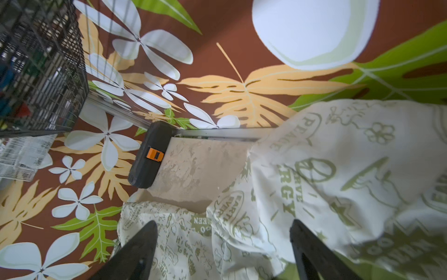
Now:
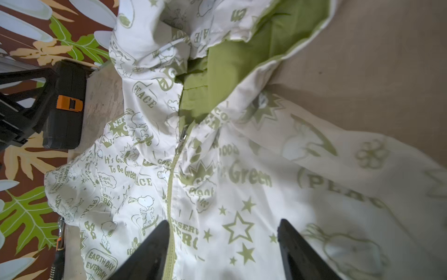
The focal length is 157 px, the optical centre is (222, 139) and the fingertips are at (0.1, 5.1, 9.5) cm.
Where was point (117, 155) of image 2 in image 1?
[186, 241]
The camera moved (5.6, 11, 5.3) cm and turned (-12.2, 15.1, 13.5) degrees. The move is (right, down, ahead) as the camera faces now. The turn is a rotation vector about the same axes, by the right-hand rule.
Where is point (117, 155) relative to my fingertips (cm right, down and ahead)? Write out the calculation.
Same point in image 1: (186, 241)
Lens distortion: small, but non-square pixels can throw off triangulation
Estimated depth ≈ 26.4 cm
Right of the camera = (x - centre x) * depth / focal length = (117 - 222) * 26.4 / 157 = -17.7 cm
Down from the camera = (y - centre y) * depth / focal length = (155 - 139) * 26.4 / 157 = 2.7 cm
Offset = (right, down, depth) - fingertips = (-17.7, 2.7, 26.4) - (0.1, 5.1, 9.5) = (-17.8, -2.4, 16.9) cm
If I closed now, would that point be between the fingertips? no
